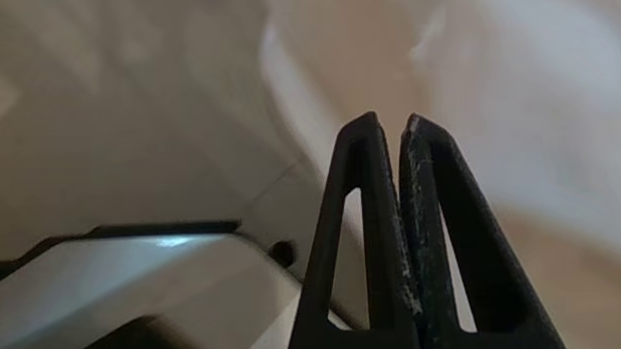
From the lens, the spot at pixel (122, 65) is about 83 centimeters away.
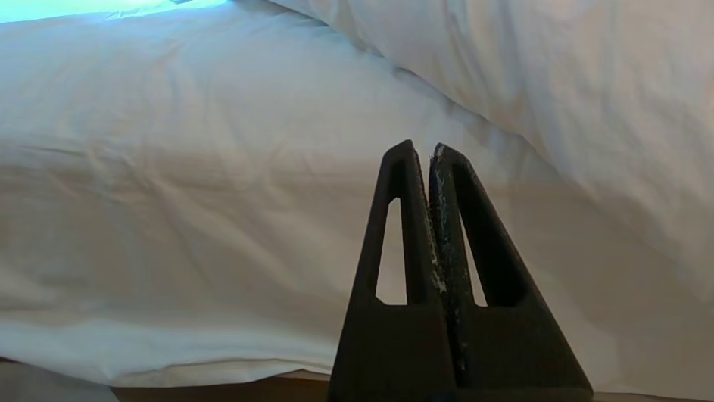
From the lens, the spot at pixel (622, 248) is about 35 centimeters away.
